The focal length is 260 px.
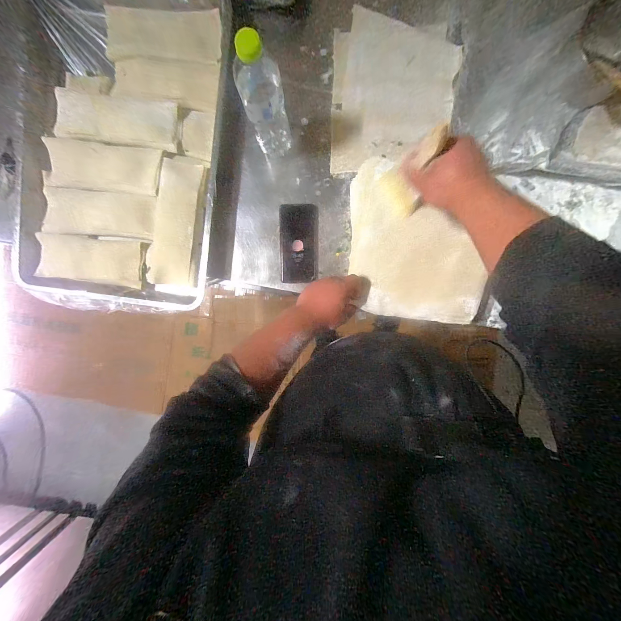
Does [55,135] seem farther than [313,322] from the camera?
Yes

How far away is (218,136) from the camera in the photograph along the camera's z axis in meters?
0.499

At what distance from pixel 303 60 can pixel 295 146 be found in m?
0.173

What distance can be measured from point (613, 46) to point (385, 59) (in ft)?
1.361

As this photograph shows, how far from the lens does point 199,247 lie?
20.58 inches

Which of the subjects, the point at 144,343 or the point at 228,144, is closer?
the point at 228,144

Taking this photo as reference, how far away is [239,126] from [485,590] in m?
0.775

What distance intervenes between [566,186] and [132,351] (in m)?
1.128

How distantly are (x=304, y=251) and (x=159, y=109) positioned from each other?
381mm

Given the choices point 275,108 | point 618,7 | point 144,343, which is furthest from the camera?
point 144,343

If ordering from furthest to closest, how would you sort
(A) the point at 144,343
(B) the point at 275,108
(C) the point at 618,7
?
(A) the point at 144,343 > (C) the point at 618,7 > (B) the point at 275,108

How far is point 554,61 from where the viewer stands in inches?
19.54

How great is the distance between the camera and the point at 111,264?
55.9cm

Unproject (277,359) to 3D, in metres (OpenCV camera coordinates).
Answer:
(-0.047, 0.070, 0.372)

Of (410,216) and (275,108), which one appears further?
(410,216)

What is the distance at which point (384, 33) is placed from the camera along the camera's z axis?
50.5 centimetres

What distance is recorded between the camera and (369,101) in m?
0.520

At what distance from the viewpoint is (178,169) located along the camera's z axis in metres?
0.521

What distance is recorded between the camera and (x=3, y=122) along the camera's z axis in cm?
52.6

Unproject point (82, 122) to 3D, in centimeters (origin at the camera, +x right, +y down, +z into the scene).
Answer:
(-45.1, -37.2, 51.7)

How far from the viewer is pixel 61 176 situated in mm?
531

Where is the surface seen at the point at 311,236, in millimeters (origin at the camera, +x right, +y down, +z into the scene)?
(2, -156, 551)

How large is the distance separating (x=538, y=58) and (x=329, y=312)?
63.7 cm
